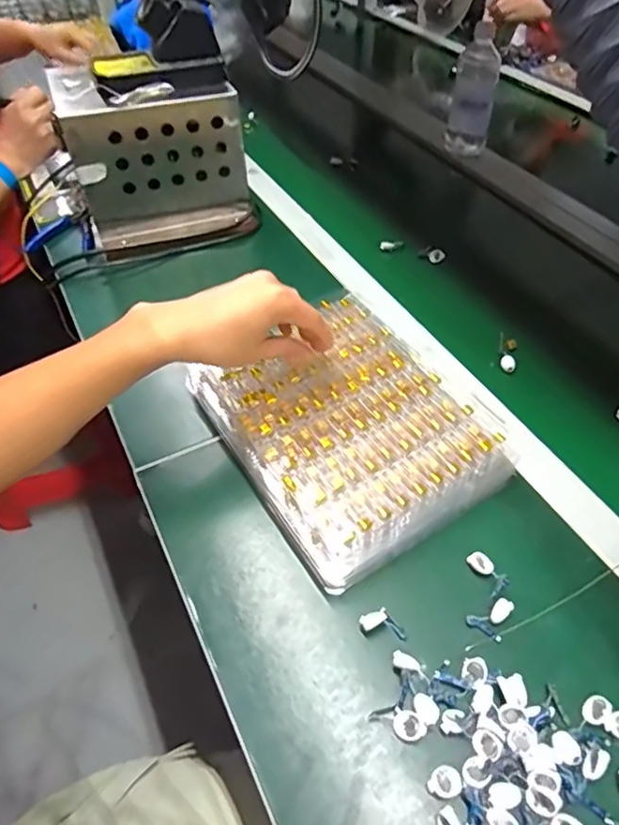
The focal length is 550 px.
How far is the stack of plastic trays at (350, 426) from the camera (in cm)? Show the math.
Edges: (320, 304), (459, 515)
True size ≈ 22.9 cm
Size in the image = √((459 - 320)² + (515 - 304)²) = 253 px
Distance from the camera = focal length × true size / size in the image = 550 × 22.9 / 253 = 49.8 cm
